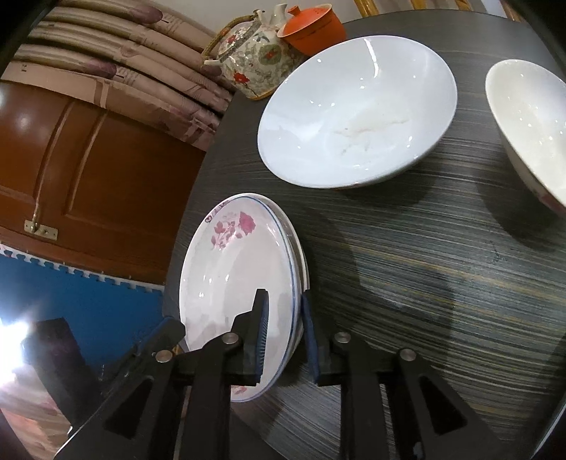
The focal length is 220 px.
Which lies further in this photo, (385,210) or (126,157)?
(126,157)

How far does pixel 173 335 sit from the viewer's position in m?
0.159

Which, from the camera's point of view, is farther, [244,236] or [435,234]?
[244,236]

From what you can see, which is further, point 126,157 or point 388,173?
point 126,157

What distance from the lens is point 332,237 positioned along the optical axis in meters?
0.167

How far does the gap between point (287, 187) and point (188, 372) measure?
183mm

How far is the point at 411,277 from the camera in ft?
0.396

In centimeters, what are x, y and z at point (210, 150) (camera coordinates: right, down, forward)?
(-13.4, -16.7, 36.8)

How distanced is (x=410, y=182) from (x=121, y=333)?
1.097 meters

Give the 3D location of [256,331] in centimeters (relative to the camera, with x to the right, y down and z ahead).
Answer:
(-1.0, 3.8, 8.3)

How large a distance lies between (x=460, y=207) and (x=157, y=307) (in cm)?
106.1

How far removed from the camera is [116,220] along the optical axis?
67.4 cm

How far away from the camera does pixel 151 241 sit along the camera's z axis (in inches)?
31.54

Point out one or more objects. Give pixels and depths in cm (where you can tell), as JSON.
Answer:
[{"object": "floral teapot", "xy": [255, 52]}, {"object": "large white bowl", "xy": [354, 113], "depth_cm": 16.0}, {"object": "smaller bowl", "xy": [530, 124]}, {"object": "orange lidded cup", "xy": [315, 24]}]

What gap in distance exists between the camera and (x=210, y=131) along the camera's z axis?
671 mm

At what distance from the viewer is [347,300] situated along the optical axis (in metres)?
0.146

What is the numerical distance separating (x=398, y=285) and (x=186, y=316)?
0.684ft

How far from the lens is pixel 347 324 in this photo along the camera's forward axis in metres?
0.141
